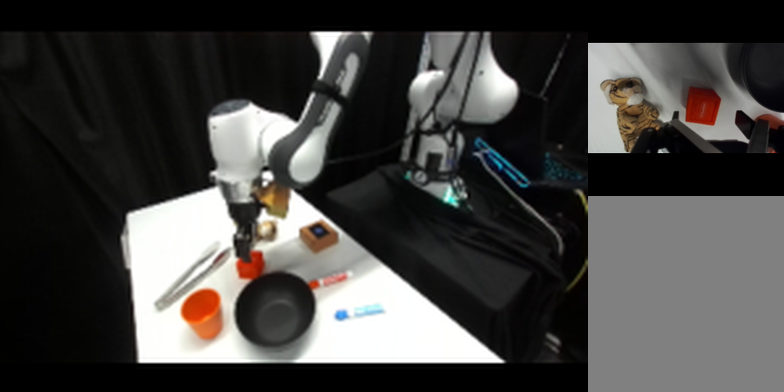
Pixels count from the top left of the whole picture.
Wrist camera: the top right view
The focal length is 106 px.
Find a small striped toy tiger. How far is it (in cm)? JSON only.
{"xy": [629, 107], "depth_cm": 20.4}
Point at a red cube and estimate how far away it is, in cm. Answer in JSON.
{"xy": [703, 105], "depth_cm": 19.3}
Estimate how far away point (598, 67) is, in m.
0.219
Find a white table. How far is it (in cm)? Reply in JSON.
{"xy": [667, 66], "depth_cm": 21.6}
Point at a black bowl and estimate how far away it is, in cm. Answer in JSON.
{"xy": [760, 72], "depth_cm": 21.5}
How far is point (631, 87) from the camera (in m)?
0.188
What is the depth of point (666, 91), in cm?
23.4
